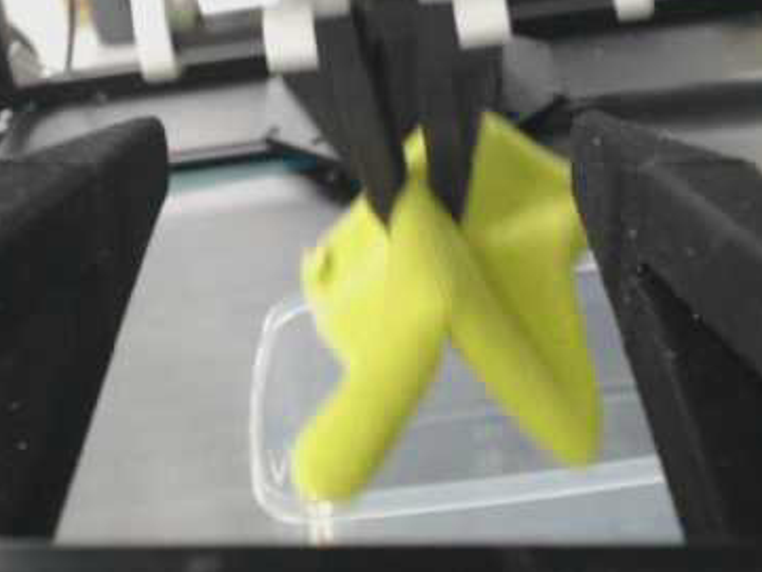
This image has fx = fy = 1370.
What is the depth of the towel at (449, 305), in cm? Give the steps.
Real span ≈ 6.8 cm
Edges: (313, 316), (578, 295)
Span in the image = √((578 - 313)² + (316 - 295)²) = 266 px
Depth = focal length × real span / span in the image = 1370 × 6.8 / 266 = 35.0 cm
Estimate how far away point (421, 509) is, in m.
0.465
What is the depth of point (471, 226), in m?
0.356
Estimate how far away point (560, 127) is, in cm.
76.3
